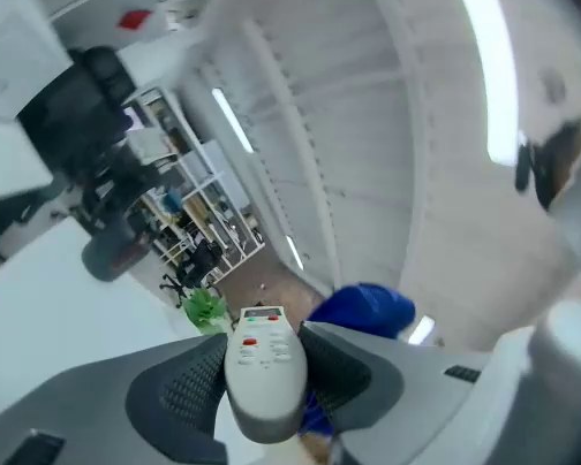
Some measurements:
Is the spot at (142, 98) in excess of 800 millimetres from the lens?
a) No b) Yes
b
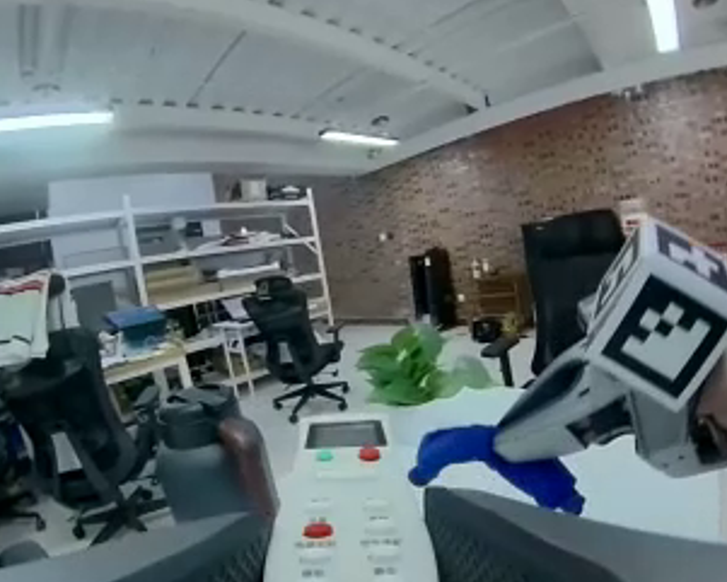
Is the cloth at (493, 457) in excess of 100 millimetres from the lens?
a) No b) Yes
b
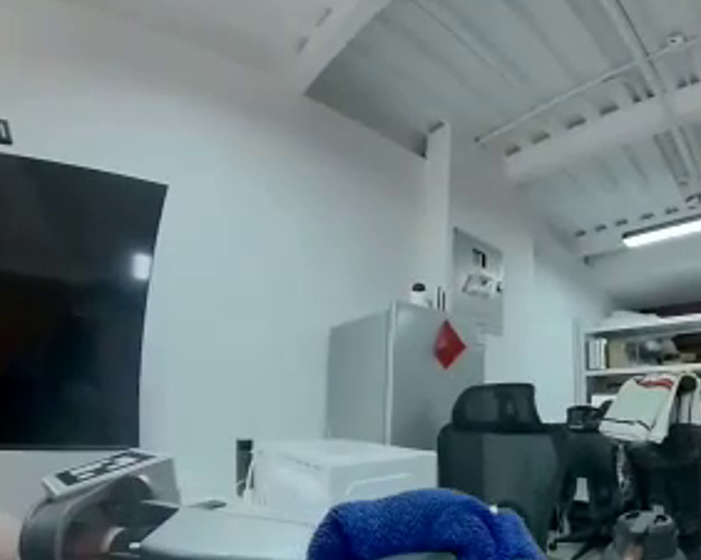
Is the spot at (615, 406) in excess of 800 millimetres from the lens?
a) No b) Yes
b
